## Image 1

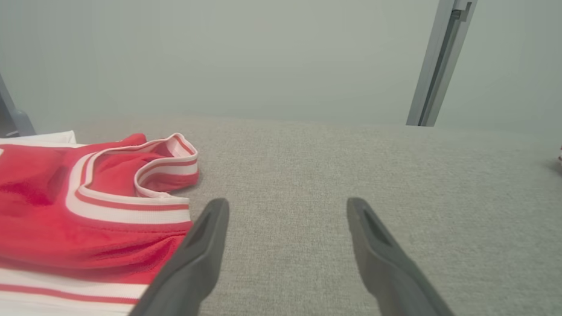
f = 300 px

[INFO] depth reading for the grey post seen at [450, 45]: 582 mm
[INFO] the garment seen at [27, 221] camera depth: 165 mm
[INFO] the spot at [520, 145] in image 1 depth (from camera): 330 mm
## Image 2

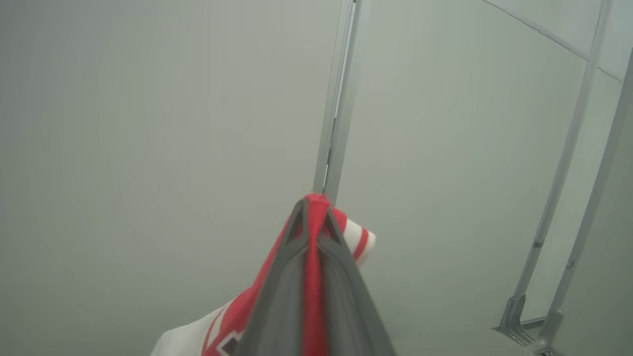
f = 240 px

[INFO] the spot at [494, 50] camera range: 729 mm
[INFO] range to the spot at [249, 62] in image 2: 509 mm
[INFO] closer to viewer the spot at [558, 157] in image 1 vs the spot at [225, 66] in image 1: the spot at [558, 157] in image 1
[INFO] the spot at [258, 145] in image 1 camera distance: 326 mm
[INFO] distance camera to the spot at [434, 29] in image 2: 653 mm
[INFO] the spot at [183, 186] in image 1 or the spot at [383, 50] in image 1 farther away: the spot at [383, 50] in image 1
